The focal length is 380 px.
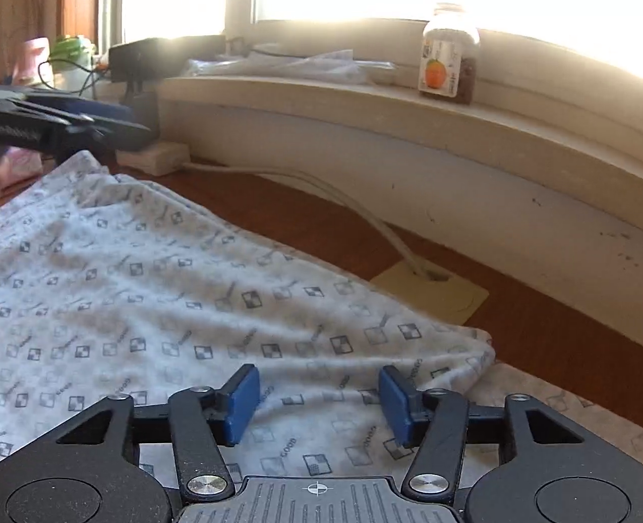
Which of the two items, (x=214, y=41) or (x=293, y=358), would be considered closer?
(x=293, y=358)

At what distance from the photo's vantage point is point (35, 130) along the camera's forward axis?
0.16 metres

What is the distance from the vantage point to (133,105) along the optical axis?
416 millimetres

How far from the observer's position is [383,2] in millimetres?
355

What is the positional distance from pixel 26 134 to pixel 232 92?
0.21 meters

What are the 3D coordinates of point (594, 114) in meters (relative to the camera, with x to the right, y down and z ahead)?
(0.231, -0.130, 0.245)

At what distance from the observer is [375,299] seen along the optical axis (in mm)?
198

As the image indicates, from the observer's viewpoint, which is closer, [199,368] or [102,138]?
[199,368]

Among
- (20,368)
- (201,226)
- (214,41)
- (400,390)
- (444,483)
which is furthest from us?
(214,41)

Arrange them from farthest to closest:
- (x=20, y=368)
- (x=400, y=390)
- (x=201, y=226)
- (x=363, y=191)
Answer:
(x=363, y=191) → (x=201, y=226) → (x=20, y=368) → (x=400, y=390)

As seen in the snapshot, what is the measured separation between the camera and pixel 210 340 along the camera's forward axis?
7.12 inches

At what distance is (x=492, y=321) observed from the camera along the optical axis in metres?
0.22

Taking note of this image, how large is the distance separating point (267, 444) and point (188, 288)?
11.1cm

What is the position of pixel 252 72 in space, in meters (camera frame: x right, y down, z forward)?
(-0.074, -0.207, 0.374)

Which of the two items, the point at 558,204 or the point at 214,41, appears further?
the point at 214,41

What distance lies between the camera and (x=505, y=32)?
0.27 meters

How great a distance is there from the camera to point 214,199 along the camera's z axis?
0.35 metres

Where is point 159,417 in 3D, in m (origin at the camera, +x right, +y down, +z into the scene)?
(-0.040, 0.038, 0.082)

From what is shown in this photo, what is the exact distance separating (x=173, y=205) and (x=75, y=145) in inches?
4.04

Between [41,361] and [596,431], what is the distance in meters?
0.29

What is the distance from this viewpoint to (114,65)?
439mm

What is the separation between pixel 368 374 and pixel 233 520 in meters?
0.12

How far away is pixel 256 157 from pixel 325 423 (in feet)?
1.04
